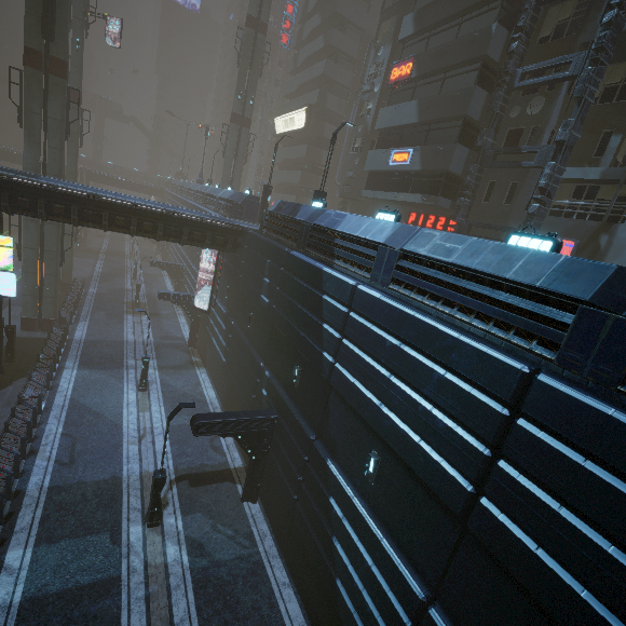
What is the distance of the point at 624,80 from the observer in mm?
17120

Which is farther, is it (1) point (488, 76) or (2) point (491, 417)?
(1) point (488, 76)

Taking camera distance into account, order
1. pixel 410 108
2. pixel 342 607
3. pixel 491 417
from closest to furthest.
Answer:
pixel 491 417 → pixel 342 607 → pixel 410 108

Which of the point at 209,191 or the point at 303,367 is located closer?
the point at 303,367

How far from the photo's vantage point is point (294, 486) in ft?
44.7

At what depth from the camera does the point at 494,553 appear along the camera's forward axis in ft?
21.3

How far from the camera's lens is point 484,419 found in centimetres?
694

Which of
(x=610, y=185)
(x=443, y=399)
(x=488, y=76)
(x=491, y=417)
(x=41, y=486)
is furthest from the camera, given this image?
(x=488, y=76)

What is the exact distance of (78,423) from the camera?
19081 mm

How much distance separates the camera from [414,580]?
27.0ft

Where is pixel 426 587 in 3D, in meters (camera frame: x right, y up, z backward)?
(2.75, -6.62, -8.10)

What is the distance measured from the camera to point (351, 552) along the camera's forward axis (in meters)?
10.2

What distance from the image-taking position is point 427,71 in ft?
74.1

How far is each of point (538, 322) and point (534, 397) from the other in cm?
160

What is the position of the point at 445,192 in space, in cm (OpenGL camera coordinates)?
(824, 747, -2145)

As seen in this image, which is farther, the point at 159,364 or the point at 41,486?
the point at 159,364

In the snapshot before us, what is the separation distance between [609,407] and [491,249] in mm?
4155

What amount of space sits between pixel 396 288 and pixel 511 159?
1595 cm

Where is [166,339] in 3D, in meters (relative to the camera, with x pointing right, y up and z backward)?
(-13.36, -2.45, -31.93)

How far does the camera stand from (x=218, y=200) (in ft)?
101

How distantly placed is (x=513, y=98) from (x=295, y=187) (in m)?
30.4

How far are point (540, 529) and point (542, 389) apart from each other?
7.97 ft

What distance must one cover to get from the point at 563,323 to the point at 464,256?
279 cm
